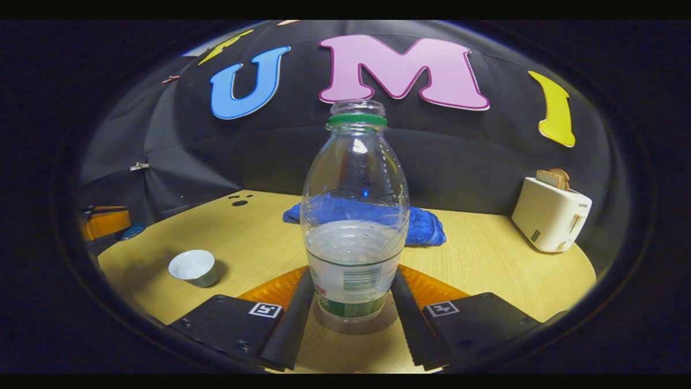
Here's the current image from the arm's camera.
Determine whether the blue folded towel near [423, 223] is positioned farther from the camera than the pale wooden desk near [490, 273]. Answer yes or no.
yes
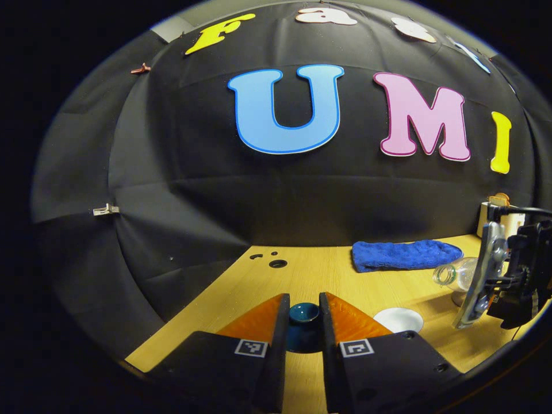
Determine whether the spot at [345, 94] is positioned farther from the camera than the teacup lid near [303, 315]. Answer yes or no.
yes
